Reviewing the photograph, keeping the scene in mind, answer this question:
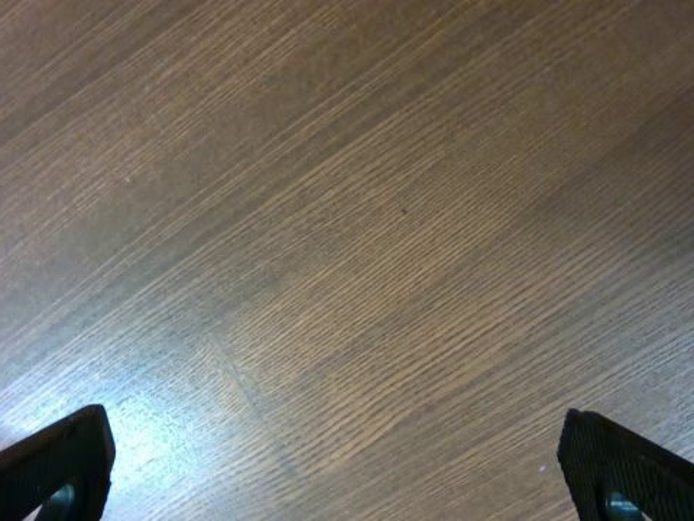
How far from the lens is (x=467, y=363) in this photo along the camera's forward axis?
24.8cm

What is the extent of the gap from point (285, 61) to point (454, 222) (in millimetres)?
132

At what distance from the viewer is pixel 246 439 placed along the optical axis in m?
0.264

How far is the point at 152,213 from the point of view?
0.276 meters

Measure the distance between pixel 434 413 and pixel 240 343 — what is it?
0.372ft

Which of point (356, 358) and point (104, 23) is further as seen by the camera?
point (104, 23)

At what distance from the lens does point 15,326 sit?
0.942 feet

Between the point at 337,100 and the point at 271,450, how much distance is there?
0.199m

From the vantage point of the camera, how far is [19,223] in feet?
0.946

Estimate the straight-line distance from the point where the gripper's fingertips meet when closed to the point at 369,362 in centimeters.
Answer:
16.2

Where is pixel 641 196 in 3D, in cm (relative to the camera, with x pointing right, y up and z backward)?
(15.0, 3.3, -23.7)

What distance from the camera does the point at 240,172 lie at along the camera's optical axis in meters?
0.269

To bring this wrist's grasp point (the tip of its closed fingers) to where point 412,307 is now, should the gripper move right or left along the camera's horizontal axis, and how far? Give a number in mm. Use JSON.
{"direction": "right", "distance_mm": 35}

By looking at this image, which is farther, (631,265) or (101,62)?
(101,62)

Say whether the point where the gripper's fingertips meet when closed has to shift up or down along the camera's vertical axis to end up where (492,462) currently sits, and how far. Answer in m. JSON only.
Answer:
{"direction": "down", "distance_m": 0.071}

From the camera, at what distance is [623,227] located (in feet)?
0.781

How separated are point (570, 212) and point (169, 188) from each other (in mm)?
223

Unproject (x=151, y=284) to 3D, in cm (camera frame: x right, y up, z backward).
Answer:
(-11.5, -1.4, -27.5)

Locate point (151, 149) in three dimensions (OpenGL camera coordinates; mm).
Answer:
(-116, 66, -277)

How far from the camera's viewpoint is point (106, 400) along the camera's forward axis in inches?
10.91

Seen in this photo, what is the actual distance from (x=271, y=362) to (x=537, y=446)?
14.8 centimetres

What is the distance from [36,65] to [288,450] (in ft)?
0.917

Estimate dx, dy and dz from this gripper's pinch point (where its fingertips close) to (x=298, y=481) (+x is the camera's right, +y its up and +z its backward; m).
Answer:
(-0.027, -0.088, -0.164)

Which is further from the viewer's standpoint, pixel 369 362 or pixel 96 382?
pixel 96 382

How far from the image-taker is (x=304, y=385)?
0.260 metres
